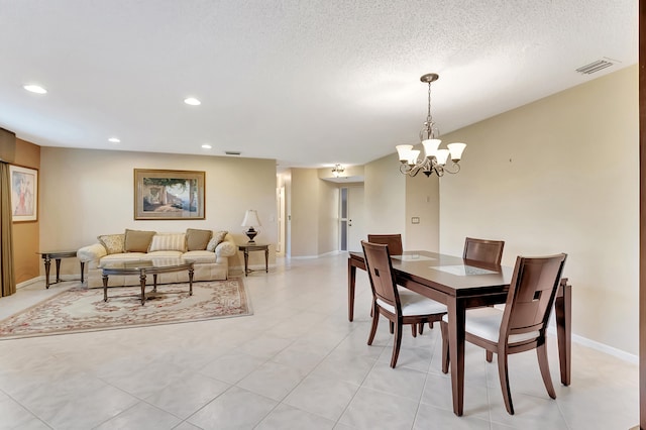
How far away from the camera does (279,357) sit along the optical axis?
2428 mm

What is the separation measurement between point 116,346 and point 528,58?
13.1 feet

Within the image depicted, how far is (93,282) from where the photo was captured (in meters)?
4.56

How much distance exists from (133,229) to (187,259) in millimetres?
1485

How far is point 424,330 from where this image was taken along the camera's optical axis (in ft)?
9.92

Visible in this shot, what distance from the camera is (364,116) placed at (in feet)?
11.7

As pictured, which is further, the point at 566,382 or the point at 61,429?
the point at 566,382

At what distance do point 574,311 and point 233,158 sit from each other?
5643 millimetres

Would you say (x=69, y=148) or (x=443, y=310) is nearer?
(x=443, y=310)

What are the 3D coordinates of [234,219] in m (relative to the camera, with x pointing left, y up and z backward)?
(1.78, -0.09, -6.15)

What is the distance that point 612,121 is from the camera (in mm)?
2482

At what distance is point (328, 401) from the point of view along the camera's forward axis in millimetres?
1866

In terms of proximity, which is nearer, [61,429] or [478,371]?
[61,429]

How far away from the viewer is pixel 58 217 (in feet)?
17.0

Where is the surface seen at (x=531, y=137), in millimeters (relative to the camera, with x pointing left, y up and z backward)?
(-2124, 787, -3113)

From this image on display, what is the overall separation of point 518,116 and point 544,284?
2.22 m

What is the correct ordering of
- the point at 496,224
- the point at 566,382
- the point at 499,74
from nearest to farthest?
the point at 566,382 → the point at 499,74 → the point at 496,224

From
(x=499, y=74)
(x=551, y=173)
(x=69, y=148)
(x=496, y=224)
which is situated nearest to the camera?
(x=499, y=74)

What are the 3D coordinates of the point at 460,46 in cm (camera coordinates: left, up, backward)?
(-93, 113, -206)

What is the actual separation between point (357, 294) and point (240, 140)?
291cm

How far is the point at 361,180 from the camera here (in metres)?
7.96

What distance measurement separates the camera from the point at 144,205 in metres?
5.61

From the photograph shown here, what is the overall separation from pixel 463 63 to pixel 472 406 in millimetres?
2329
